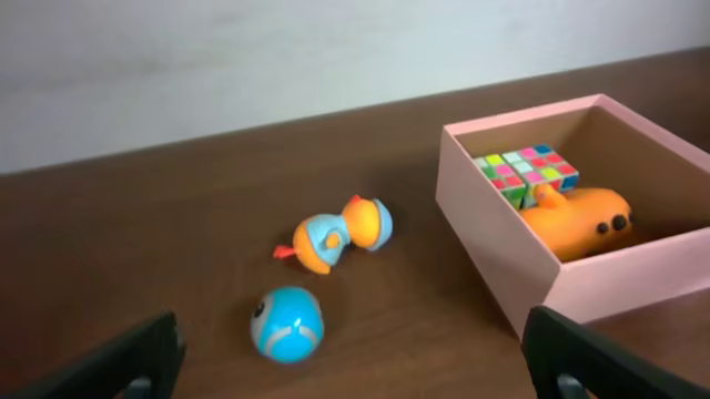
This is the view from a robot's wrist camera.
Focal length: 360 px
The colour-tiled puzzle cube at pixel (534, 164) is at a depth of 37.7cm.
Aligning the TCP with the yellow toy at pixel (326, 232) requires a shift to the left.
Relative to the jaws, the side-to-side position of the blue ball toy at pixel (286, 317) is 5.2cm left.
With the gripper as reference, the colour-tiled puzzle cube at pixel (534, 164) sits to the right.
Along the camera's viewing axis, the yellow toy at pixel (326, 232) is 34.3cm out.
